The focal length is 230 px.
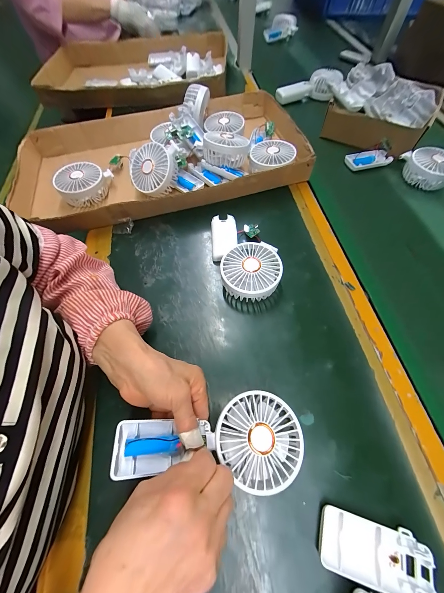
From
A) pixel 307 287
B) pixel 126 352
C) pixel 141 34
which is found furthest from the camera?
pixel 141 34

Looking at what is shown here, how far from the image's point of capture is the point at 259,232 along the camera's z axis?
401 millimetres

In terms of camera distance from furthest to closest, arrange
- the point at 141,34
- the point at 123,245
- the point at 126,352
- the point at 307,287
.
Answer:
the point at 141,34 → the point at 123,245 → the point at 307,287 → the point at 126,352

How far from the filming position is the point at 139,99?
62.0 centimetres

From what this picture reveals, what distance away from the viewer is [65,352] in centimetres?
22.4

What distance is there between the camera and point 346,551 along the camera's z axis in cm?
21.4

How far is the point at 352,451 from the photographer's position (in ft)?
0.85

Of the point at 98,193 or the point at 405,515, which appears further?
the point at 98,193

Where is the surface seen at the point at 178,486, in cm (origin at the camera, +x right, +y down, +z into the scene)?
(-3.2, 13.7, 16.7)

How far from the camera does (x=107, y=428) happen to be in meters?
0.29

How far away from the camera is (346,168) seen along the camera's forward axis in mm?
521

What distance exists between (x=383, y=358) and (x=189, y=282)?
29.1 centimetres

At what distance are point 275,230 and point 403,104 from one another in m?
0.42

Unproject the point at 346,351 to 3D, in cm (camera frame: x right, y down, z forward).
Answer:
(16.4, 7.3, 30.5)

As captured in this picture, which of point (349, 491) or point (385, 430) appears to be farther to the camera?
point (385, 430)

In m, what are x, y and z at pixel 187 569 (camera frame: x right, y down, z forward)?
(-0.022, 0.176, 0.150)

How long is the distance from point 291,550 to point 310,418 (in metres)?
0.12

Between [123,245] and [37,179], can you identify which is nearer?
[123,245]

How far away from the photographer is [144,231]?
42.6cm

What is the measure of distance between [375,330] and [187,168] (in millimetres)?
446

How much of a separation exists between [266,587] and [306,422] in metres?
0.15

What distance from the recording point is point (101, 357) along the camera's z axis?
246mm

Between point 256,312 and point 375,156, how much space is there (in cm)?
47.3
